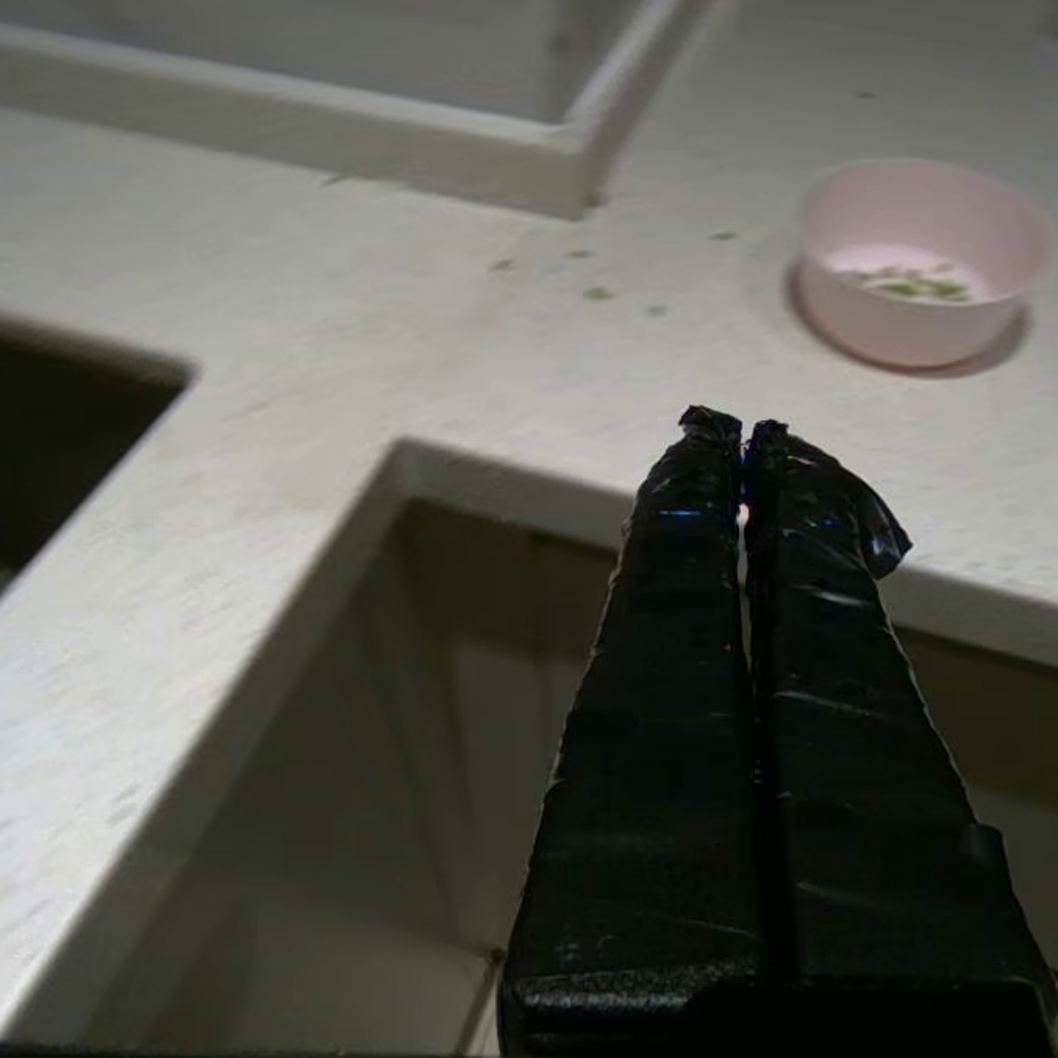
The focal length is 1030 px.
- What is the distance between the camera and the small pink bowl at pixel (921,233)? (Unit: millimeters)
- 521 millimeters.
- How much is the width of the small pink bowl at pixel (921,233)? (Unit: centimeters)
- 11.5 centimeters.
